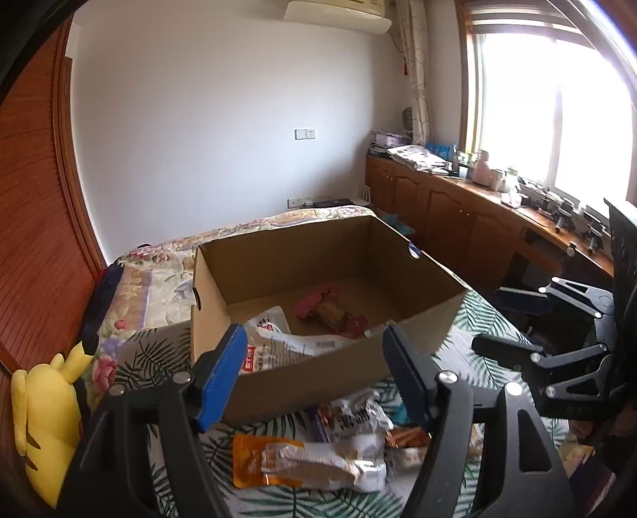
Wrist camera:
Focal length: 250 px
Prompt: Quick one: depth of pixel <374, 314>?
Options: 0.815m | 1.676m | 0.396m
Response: 0.396m

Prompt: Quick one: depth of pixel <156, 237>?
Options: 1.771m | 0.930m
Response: 1.771m

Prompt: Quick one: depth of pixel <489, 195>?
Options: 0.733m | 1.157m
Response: 1.157m

